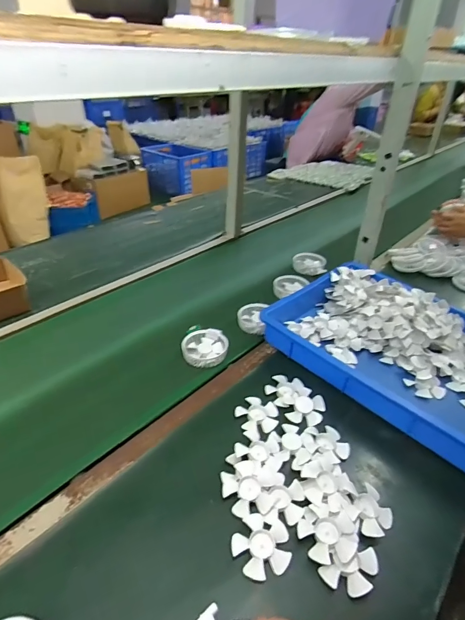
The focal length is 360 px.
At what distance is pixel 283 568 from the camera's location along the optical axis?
44.2 cm

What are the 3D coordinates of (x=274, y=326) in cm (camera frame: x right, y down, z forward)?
(8.5, 3.4, 73.4)

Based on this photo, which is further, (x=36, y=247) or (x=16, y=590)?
(x=36, y=247)

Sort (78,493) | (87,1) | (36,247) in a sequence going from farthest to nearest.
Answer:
(36,247) > (78,493) > (87,1)

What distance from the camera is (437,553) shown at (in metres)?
0.474

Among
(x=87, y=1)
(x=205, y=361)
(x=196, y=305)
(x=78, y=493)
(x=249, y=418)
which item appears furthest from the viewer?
(x=196, y=305)

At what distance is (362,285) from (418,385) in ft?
0.887

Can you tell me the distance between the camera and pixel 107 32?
341 millimetres

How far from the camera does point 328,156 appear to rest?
2.542 metres

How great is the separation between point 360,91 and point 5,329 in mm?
2451

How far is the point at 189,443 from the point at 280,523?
17.3 centimetres

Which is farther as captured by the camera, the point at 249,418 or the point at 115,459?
the point at 249,418

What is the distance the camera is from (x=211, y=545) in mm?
466

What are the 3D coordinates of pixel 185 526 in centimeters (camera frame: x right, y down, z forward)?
(-6.3, 28.8, 48.5)

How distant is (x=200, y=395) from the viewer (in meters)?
0.622

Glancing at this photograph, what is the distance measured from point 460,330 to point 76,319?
32.80 inches

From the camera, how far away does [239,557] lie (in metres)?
0.454

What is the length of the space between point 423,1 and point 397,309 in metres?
0.634

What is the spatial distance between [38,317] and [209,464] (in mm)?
516

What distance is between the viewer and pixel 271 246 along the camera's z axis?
1228mm

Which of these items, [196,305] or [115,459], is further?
[196,305]

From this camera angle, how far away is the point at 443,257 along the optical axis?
115.5 centimetres

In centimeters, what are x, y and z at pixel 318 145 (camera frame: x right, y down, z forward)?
(57.8, -110.1, 243.4)
